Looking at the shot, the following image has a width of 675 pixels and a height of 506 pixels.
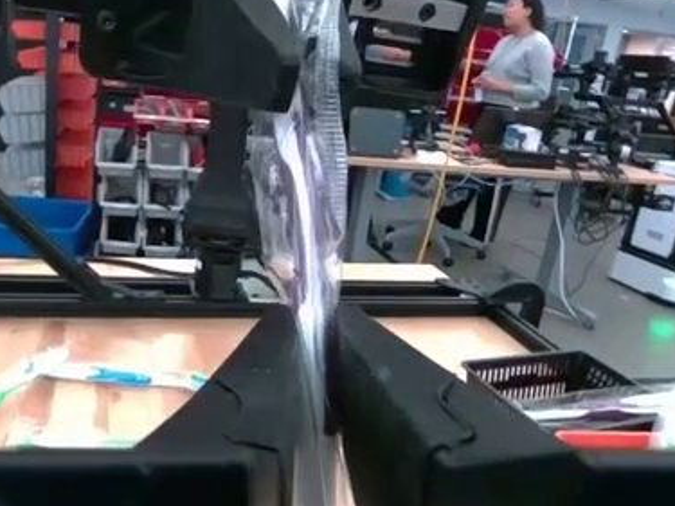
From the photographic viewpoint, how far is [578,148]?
3.098 meters

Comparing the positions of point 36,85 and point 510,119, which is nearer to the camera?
point 36,85

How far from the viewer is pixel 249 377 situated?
0.243ft

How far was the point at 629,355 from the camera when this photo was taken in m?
2.821

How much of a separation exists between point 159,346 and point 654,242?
3540 mm

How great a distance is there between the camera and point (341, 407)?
0.309 ft

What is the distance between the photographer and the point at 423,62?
21.1 centimetres

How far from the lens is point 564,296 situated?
3.218 meters

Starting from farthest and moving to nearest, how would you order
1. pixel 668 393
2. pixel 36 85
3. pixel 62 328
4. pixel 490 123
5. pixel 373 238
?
pixel 373 238 → pixel 490 123 → pixel 36 85 → pixel 62 328 → pixel 668 393

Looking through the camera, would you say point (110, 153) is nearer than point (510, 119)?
Yes

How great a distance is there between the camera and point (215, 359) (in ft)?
1.951

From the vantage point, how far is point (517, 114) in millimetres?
2971

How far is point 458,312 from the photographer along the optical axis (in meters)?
0.798

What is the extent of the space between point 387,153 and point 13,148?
5.416ft

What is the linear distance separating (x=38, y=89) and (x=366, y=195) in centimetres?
152.2

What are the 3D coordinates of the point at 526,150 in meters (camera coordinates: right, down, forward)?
(0.867, -0.484, 2.853)

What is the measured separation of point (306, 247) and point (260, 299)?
0.603 metres

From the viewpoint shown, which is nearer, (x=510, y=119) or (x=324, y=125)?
(x=324, y=125)

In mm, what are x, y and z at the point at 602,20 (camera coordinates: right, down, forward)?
(2206, -1971, 5183)

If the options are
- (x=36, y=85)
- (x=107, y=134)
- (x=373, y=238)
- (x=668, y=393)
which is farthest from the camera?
(x=373, y=238)

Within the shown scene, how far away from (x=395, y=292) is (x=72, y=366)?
0.434 meters

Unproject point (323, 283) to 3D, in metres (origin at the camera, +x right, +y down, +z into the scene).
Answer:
(-0.003, 0.006, 0.109)

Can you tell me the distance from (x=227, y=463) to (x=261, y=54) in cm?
8.9
